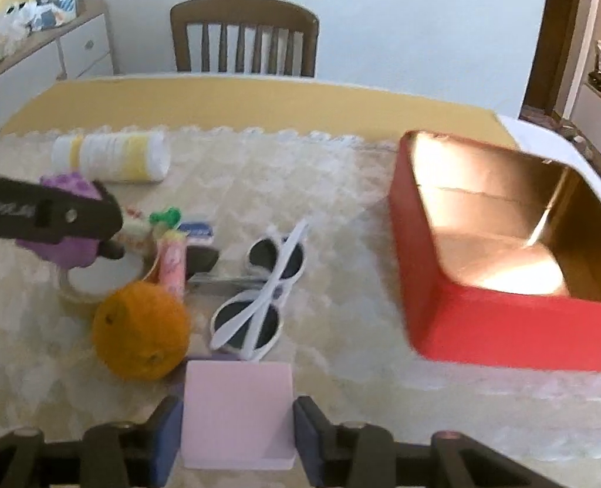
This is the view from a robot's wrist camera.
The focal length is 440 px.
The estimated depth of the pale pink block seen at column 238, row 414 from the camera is 126 mm.
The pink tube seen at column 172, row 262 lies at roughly 267 mm from the camera.
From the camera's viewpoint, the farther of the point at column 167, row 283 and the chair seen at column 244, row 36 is the chair seen at column 244, row 36.
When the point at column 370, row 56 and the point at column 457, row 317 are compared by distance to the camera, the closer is the point at column 457, row 317.
